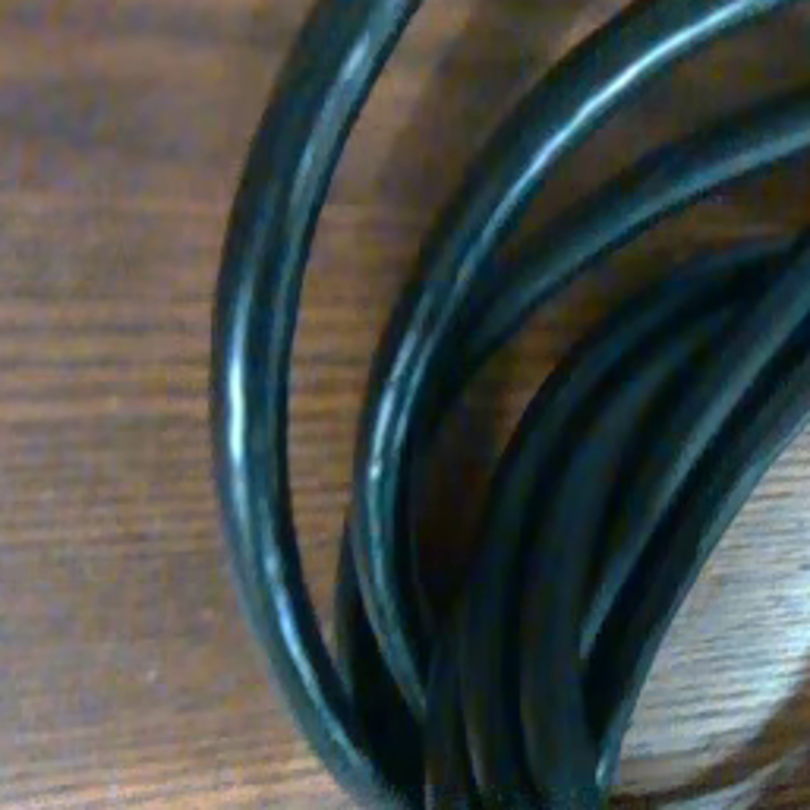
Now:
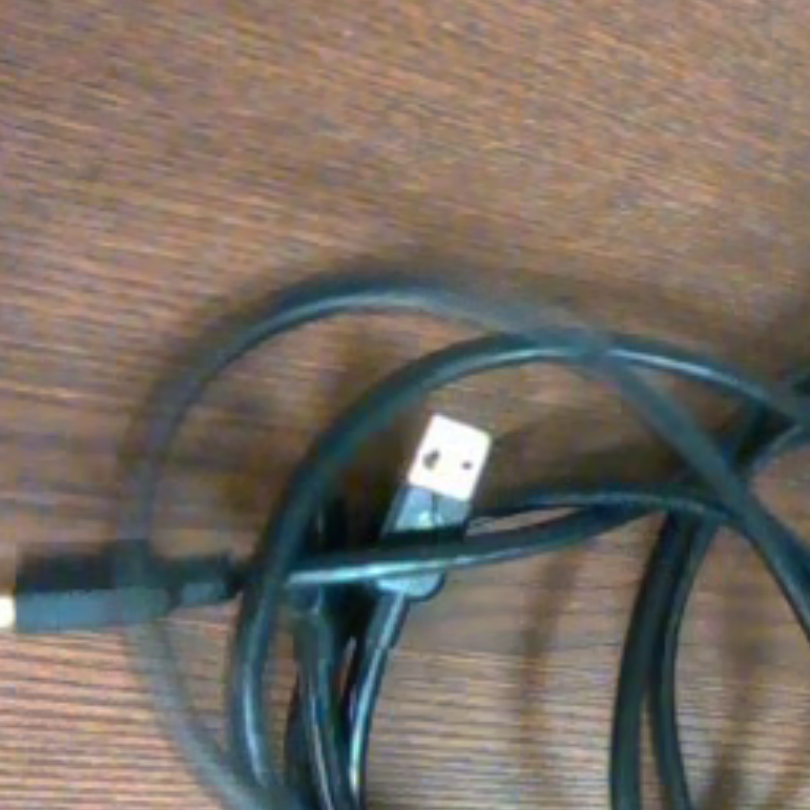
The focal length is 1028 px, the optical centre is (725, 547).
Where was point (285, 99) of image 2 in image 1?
out of view
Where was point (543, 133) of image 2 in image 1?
out of view
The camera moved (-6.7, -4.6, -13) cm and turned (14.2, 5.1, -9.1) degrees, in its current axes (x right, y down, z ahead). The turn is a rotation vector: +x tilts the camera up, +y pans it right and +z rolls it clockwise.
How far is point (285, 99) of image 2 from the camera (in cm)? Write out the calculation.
In image 1: out of view, so can't triangulate
Depth by eye ≈ 17.0 cm
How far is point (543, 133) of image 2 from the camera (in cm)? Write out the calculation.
In image 1: out of view, so can't triangulate
Depth by eye ≈ 19.0 cm
